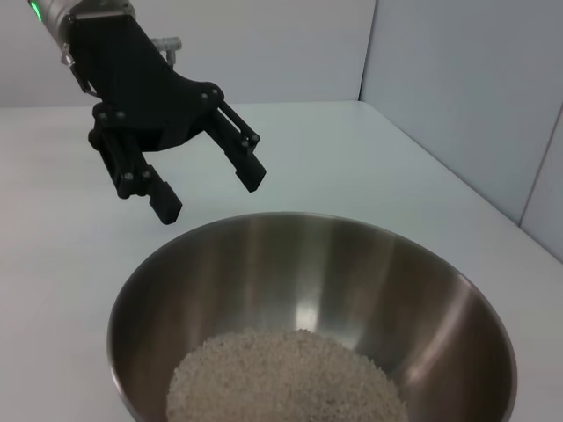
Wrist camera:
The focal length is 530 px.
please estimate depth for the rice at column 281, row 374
36.6 centimetres.
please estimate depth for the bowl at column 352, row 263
40.2 centimetres.
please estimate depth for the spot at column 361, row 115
83.3 centimetres.
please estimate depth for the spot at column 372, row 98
85.3 centimetres.
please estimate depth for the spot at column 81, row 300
42.3 centimetres.
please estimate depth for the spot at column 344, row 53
82.8 centimetres.
